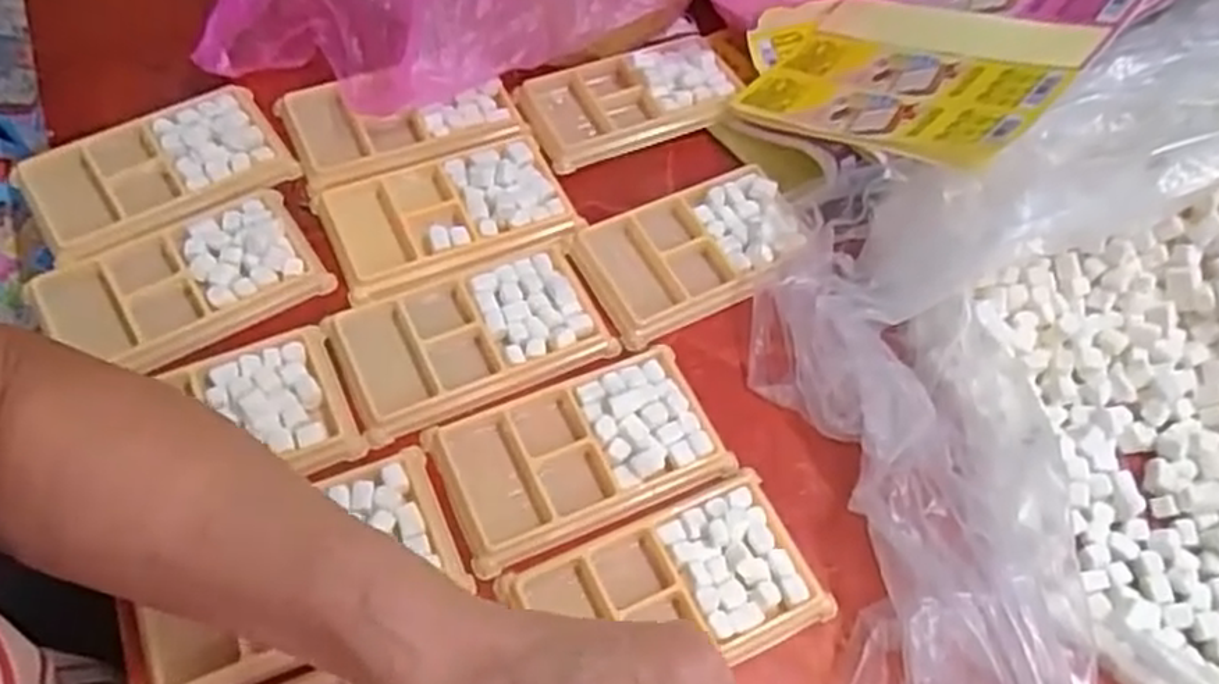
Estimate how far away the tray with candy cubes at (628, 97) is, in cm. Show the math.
Opposite edges: (531, 131), (729, 67)
Actual span ≈ 13.1 cm
Apparent span = √((729 − 531)² + (131 − 67)²) = 208 px
Focal length ≈ 930 px
Distance = focal length × actual span / apparent span = 930 × 13.1 / 208 = 58.6 cm
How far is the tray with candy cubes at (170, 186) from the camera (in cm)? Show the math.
Opposite edges: (33, 218), (274, 129)
Actual span ≈ 14.6 cm
Apparent span = √((274 − 33)² + (218 − 129)²) = 257 px
Distance = focal length × actual span / apparent span = 930 × 14.6 / 257 = 52.8 cm
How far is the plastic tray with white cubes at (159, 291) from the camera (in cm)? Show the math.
Opposite edges: (47, 333), (304, 234)
Actual span ≈ 14.5 cm
Apparent span = √((304 − 47)² + (333 − 234)²) = 275 px
Distance = focal length × actual span / apparent span = 930 × 14.5 / 275 = 49.0 cm
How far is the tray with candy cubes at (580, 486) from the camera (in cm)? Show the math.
Opposite edges: (451, 510), (698, 401)
Actual span ≈ 13.3 cm
Apparent span = √((698 − 451)² + (510 − 401)²) = 270 px
Distance = focal length × actual span / apparent span = 930 × 13.3 / 270 = 45.8 cm
